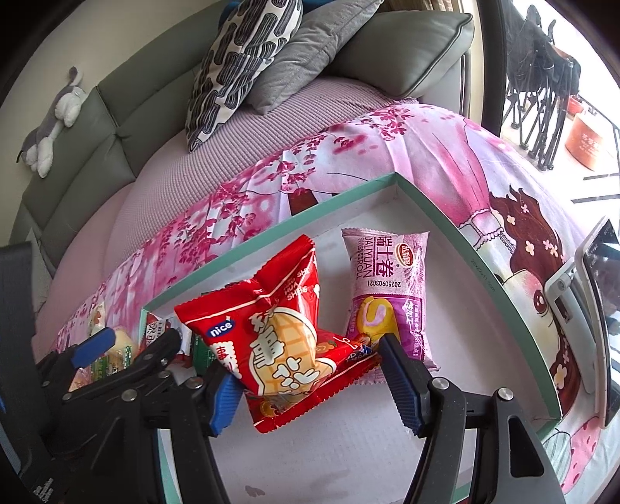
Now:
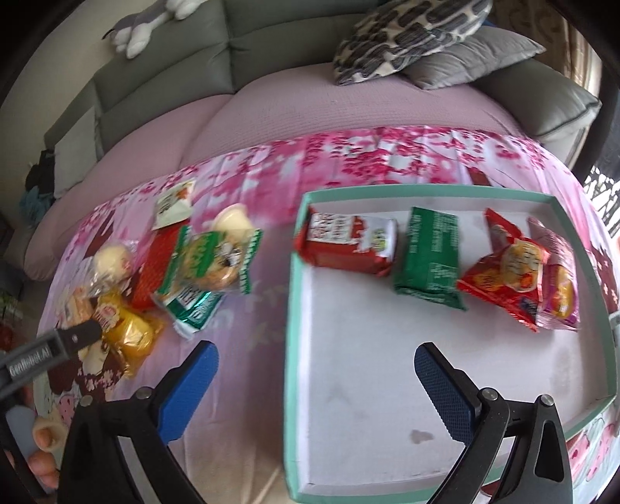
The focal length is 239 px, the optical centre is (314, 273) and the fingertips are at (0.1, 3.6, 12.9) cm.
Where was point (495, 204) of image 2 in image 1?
[310, 229]
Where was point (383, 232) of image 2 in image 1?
[180, 331]
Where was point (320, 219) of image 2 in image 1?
[150, 329]
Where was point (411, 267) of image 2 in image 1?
[195, 357]
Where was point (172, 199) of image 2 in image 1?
[92, 324]
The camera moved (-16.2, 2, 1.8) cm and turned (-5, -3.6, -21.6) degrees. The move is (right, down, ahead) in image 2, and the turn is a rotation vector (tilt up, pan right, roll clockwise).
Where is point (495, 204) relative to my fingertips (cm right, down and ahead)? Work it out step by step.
Match in image 1: (310, 229)
Lens distortion: too large to triangulate
Estimated depth ≈ 18.4 cm
Right of the camera ≈ 18.5 cm
Down from the camera ≈ -7.1 cm
Offset = (right, down, depth) − fingertips = (18.5, -7.1, 18.4) − (0.1, 3.6, 12.9) = (18.4, -10.7, 5.5) cm
Between the fingers? no
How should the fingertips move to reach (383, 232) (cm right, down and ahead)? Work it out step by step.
Match in image 1: (180, 331)
Lens distortion: too large to triangulate
Estimated depth ≈ 16.8 cm
Right of the camera ≈ 5.1 cm
Down from the camera ≈ -3.0 cm
Offset = (right, down, depth) − fingertips = (5.1, -3.0, 16.8) − (0.1, 3.6, 12.9) = (5.0, -6.6, 3.9) cm
Between the fingers? no
